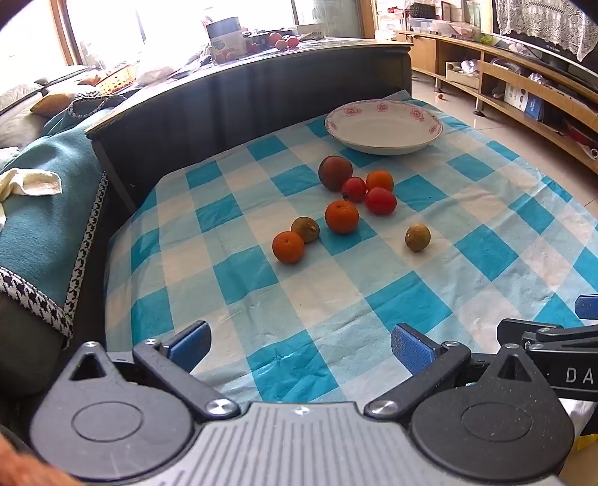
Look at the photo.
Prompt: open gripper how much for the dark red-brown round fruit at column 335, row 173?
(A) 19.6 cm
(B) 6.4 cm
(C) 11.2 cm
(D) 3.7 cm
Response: (D) 3.7 cm

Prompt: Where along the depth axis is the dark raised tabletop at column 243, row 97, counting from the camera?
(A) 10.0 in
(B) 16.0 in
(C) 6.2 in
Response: (B) 16.0 in

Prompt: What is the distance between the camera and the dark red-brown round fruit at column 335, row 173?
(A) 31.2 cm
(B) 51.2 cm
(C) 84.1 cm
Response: (A) 31.2 cm

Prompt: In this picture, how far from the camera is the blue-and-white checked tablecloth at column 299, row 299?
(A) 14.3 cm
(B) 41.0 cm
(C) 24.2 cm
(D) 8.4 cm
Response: (C) 24.2 cm

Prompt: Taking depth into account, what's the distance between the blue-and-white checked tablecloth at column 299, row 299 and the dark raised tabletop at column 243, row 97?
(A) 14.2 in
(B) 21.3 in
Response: (A) 14.2 in

